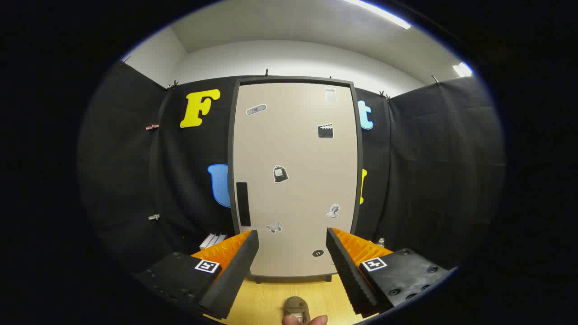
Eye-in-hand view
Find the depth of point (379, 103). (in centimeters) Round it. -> 99 cm.
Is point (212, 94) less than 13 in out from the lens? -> No.
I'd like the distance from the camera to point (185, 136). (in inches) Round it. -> 31 in.
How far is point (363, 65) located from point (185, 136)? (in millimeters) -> 1748 mm.
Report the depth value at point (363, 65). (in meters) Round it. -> 1.02 m.
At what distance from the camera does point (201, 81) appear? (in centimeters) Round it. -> 77 cm.
